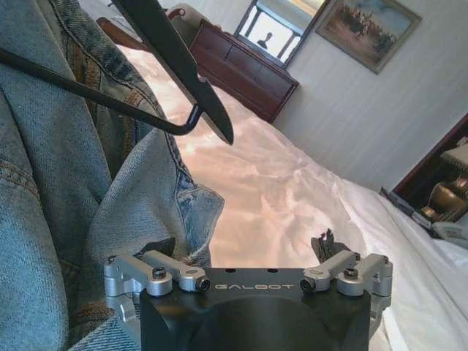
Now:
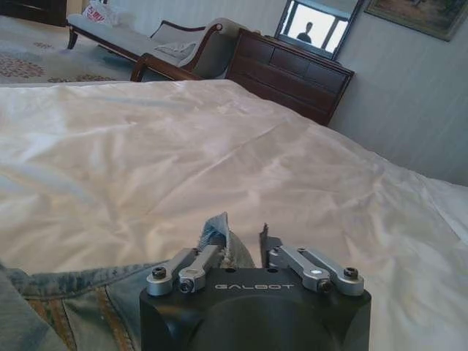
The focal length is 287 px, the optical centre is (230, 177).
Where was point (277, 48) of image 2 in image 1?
[234, 46]
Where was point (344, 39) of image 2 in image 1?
[294, 53]
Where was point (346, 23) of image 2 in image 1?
[299, 38]
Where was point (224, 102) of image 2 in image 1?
hidden
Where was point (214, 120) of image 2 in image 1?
[164, 89]
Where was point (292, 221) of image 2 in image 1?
[219, 173]
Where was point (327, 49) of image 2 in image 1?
[281, 59]
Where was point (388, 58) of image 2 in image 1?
[329, 78]
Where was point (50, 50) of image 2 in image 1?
out of view
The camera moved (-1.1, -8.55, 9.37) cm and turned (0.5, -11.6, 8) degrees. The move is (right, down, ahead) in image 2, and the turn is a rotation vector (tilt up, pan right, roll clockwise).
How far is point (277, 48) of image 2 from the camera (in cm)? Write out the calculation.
In image 1: (234, 46)
Lens distortion: small
Without the rotation = (234, 46) rotated by (-0.5, 11.6, -8) degrees = (274, 43)
Disparity in y = 43 − 48 = -5 px, too small to triangulate
Depth by eye ≈ 265.1 cm
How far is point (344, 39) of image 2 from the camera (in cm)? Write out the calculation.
In image 1: (294, 53)
Lens distortion: small
Without the rotation = (294, 53) rotated by (-0.5, 11.6, -8) degrees = (339, 36)
Disparity in x = 339 − 344 = -5 px, too small to triangulate
Depth by eye ≈ 279.4 cm
